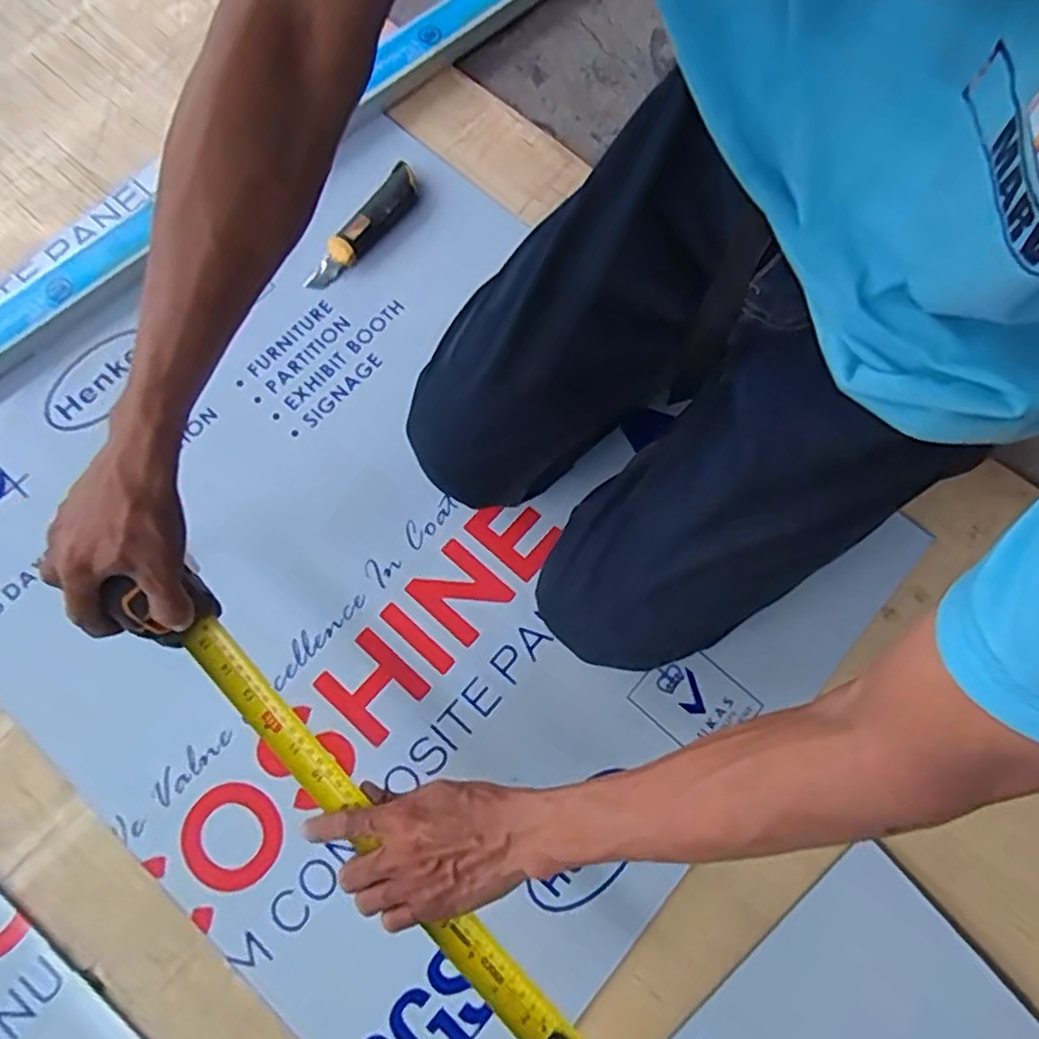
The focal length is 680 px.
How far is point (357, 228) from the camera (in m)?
0.678
